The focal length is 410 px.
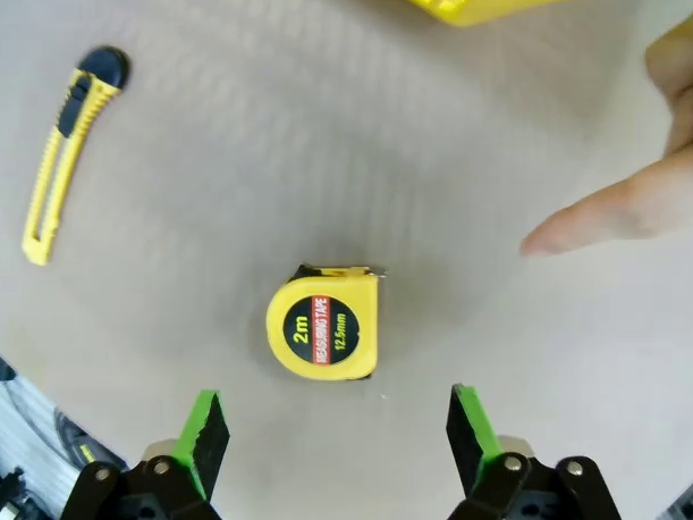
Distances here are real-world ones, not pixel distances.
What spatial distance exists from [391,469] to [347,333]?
122mm

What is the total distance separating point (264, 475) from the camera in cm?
26.1

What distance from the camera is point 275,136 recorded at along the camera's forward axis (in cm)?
20.2

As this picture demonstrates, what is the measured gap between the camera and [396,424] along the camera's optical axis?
0.804 feet

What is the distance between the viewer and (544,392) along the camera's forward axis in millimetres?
238

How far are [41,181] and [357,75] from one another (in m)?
0.197

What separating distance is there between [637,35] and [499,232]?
15.5cm

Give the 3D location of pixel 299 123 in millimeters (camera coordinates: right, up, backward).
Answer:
(-23, 69, -200)

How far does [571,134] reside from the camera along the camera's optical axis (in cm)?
19.6

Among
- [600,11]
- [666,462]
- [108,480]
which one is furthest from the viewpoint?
[666,462]

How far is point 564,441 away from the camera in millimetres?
250

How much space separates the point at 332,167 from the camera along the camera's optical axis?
205mm

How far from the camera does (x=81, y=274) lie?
0.226 metres

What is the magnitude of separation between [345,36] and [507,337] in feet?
0.619

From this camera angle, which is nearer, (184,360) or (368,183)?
(368,183)

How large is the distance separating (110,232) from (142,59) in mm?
102

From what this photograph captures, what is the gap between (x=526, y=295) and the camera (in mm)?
220

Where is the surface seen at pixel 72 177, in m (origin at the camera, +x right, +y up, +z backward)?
(-0.167, 0.051, -0.209)

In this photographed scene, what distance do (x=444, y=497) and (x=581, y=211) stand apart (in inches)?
9.59

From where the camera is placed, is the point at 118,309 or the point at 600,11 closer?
the point at 600,11

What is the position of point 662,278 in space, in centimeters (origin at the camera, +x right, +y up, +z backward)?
(20.8, -1.1, -21.5)

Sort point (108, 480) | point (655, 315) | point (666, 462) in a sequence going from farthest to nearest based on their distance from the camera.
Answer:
point (666, 462)
point (655, 315)
point (108, 480)

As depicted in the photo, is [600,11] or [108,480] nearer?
[108,480]
